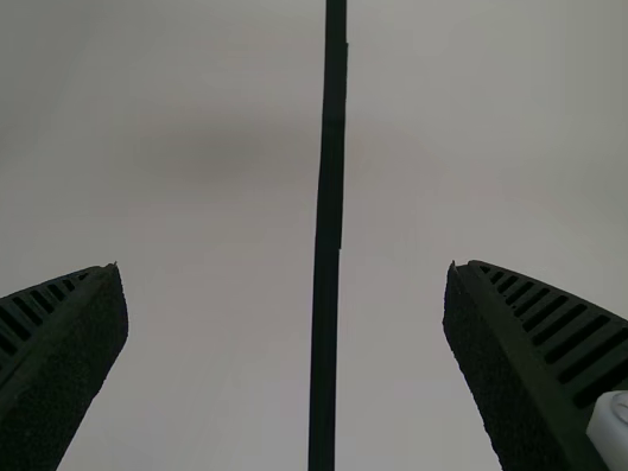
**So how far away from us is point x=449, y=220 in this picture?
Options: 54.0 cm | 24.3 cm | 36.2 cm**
36.2 cm

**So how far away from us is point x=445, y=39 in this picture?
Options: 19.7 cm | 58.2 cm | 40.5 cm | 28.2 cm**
40.5 cm

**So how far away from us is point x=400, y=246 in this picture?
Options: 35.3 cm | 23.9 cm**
35.3 cm

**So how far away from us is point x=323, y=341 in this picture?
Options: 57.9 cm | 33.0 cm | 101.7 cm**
33.0 cm

